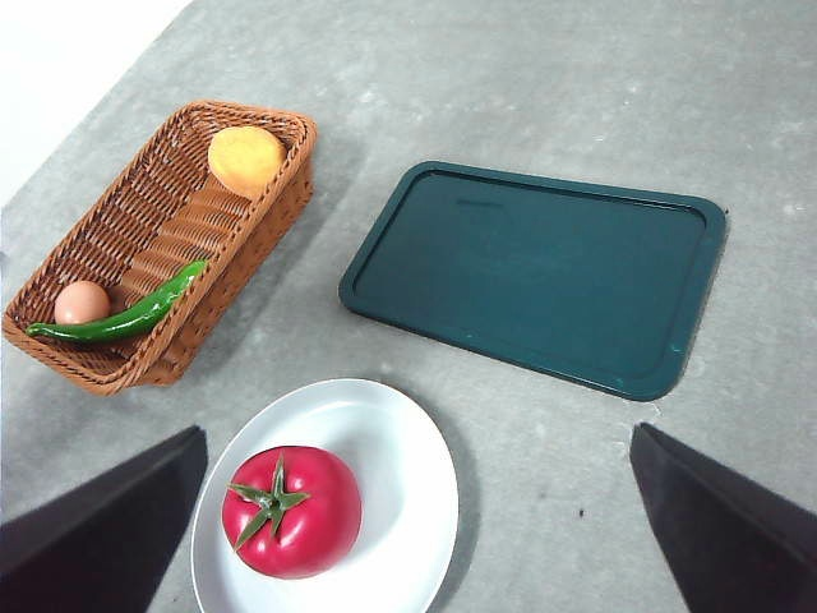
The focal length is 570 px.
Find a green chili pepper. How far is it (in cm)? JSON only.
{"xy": [129, 313], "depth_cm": 49.5}
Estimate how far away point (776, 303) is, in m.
0.369
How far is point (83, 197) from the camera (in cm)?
68.3
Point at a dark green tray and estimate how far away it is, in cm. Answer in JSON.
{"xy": [536, 273], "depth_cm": 43.1}
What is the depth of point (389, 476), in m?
0.384
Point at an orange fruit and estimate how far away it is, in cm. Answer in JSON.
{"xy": [245, 158], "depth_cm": 51.1}
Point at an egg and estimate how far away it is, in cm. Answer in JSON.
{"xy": [81, 303], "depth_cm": 50.8}
